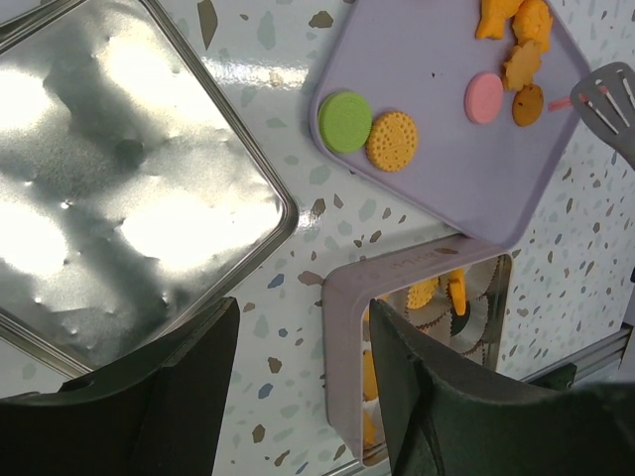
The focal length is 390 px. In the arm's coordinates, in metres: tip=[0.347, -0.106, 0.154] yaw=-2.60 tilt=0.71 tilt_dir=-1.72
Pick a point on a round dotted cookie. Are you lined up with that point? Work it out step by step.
Round dotted cookie: at (393, 139)
Where the gripper would land if it went straight down: (210, 220)
Offset right in the image ≈ 0.144 m
Offset up in the image ≈ 0.052 m
Image right, in the arm's axes = (cos(yaw), sin(yaw)) = (cos(-2.60), sin(-2.60)) = (-0.857, -0.516)
Image up, in the arm's axes = (-sin(yaw), cos(yaw)) = (0.516, -0.857)
Move = offset right · image right + offset up · image up = 0.144 · (-0.857, -0.516) + 0.052 · (0.516, -0.857) = (-0.097, -0.119) m
Target = tip + move = (0.347, -0.106) + (-0.097, -0.119) = (0.250, -0.225) m
Distance to move = √((-0.097)² + (-0.119)²) = 0.154 m
Lined up (within 0.02 m)? 0.154 ≥ 0.02, so no
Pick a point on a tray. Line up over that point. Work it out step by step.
Tray: at (411, 55)
Where the gripper would land if it went straight down: (210, 220)
Offset right in the image ≈ 0.166 m
Offset up in the image ≈ 0.116 m
Image right, in the arm's axes = (cos(yaw), sin(yaw)) = (cos(-2.60), sin(-2.60)) = (-0.857, -0.516)
Image up, in the arm's axes = (-sin(yaw), cos(yaw)) = (0.516, -0.857)
Move = offset right · image right + offset up · image up = 0.166 · (-0.857, -0.516) + 0.116 · (0.516, -0.857) = (-0.082, -0.185) m
Target = tip + move = (0.347, -0.106) + (-0.082, -0.185) = (0.265, -0.291) m
Distance to move = √((-0.082)² + (-0.185)²) = 0.202 m
Lined up to begin with (within 0.02 m)? 0.202 ≥ 0.02, so no
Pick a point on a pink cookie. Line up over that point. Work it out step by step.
Pink cookie: at (483, 94)
Where the gripper would land if it went straight down: (210, 220)
Offset right in the image ≈ 0.249 m
Offset up in the image ≈ 0.090 m
Image right, in the arm's axes = (cos(yaw), sin(yaw)) = (cos(-2.60), sin(-2.60)) = (-0.857, -0.516)
Image up, in the arm's axes = (-sin(yaw), cos(yaw)) = (0.516, -0.857)
Move = offset right · image right + offset up · image up = 0.249 · (-0.857, -0.516) + 0.090 · (0.516, -0.857) = (-0.167, -0.206) m
Target = tip + move = (0.347, -0.106) + (-0.167, -0.206) = (0.180, -0.312) m
Distance to move = √((-0.167)² + (-0.206)²) = 0.265 m
Lined up to begin with (within 0.02 m)? 0.265 ≥ 0.02, so no
